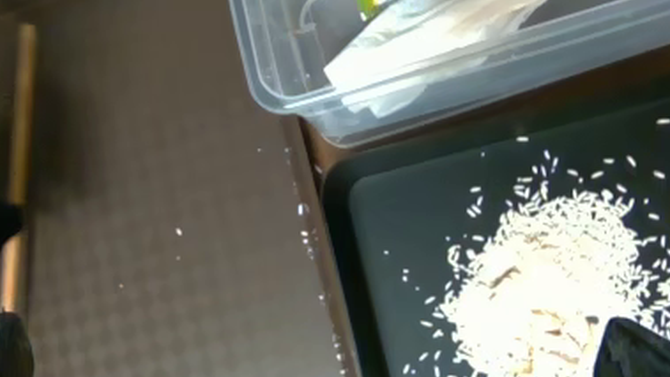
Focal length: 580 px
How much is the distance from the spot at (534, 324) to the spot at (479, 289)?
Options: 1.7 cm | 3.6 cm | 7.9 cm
3.6 cm
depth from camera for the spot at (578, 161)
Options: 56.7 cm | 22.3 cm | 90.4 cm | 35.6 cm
35.6 cm
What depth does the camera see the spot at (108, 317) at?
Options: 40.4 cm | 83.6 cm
40.4 cm
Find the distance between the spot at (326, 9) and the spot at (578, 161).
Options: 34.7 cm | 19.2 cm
19.2 cm
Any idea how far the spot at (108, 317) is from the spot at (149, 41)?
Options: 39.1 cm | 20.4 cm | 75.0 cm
20.4 cm
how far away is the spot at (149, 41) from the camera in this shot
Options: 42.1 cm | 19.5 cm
42.1 cm
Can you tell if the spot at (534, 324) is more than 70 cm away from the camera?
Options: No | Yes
No
